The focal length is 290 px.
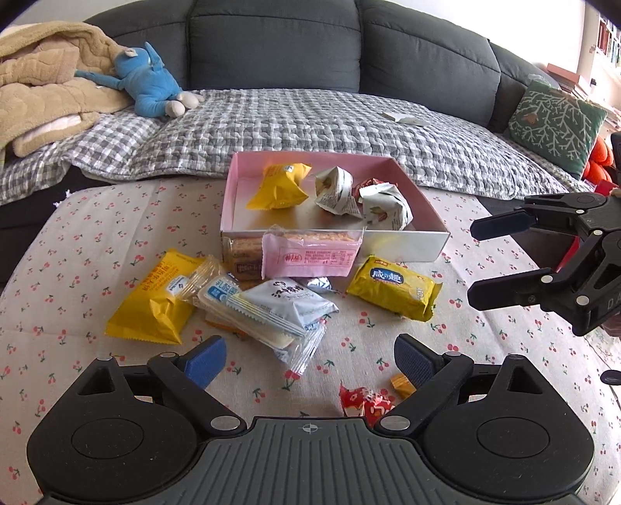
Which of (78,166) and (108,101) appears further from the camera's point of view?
(108,101)

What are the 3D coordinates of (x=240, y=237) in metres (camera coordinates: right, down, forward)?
(-0.067, -0.030, 0.265)

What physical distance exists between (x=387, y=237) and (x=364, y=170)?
196 millimetres

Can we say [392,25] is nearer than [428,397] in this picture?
No

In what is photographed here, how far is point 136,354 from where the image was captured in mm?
212

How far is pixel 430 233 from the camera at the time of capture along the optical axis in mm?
301

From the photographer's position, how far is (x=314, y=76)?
2.495ft

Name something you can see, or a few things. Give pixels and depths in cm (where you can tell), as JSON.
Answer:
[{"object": "checked blanket", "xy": [311, 121], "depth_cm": 49.1}, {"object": "yellow biscuit pack", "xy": [392, 288], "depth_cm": 26.0}, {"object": "yellow snack bag", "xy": [278, 187], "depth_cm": 33.5}, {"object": "pink box", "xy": [411, 185], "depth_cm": 38.3}, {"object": "green cushion", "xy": [555, 121]}, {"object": "large yellow bag", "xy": [155, 299], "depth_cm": 20.9}]

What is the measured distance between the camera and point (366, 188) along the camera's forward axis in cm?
31.2

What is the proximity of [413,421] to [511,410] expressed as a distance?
0.026 m

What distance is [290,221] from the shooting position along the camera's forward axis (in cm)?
35.6

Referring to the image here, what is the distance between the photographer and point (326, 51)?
2.402 ft

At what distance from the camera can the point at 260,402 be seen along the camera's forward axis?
0.201 metres

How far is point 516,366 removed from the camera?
0.256 feet

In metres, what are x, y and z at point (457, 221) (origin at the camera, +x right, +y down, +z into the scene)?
(0.234, -0.075, 0.417)

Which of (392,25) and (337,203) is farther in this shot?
(392,25)

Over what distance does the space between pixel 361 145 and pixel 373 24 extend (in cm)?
69.1

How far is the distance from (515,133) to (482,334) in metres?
1.041
